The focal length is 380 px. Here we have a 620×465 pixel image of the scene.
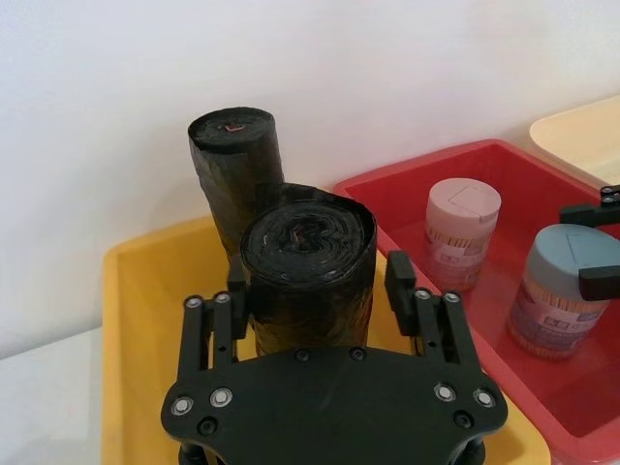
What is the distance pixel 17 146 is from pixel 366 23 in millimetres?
235

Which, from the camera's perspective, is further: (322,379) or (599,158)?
(599,158)

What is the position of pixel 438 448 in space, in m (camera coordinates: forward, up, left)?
(0.095, -0.054, -0.032)

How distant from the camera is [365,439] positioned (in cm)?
9.7

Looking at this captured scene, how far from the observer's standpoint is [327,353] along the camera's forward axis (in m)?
0.121

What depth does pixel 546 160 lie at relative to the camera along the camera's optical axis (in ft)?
1.105

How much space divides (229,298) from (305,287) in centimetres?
3.2

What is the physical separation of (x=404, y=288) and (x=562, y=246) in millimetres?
139

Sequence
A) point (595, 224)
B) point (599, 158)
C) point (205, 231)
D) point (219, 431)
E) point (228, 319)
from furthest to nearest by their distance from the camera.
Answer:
point (599, 158) → point (205, 231) → point (595, 224) → point (228, 319) → point (219, 431)

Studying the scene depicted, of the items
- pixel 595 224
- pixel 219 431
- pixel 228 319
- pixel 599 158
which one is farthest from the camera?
pixel 599 158

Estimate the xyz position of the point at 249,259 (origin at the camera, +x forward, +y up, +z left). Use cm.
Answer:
(14.7, -1.0, 2.3)

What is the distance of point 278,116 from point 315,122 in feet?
0.096

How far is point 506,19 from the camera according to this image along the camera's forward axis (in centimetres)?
32.0

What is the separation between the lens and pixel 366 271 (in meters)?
0.145

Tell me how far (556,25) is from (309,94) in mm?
260

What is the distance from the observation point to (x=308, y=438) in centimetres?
9.8

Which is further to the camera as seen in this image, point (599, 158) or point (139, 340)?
point (599, 158)

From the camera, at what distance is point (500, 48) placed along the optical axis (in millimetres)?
333

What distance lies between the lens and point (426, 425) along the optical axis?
9.9 centimetres

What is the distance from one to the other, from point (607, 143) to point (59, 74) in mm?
535

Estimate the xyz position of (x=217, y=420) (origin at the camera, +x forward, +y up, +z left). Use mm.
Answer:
(105, -52, 25)

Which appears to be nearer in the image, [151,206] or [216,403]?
[216,403]

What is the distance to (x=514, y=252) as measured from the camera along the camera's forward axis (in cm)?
35.1
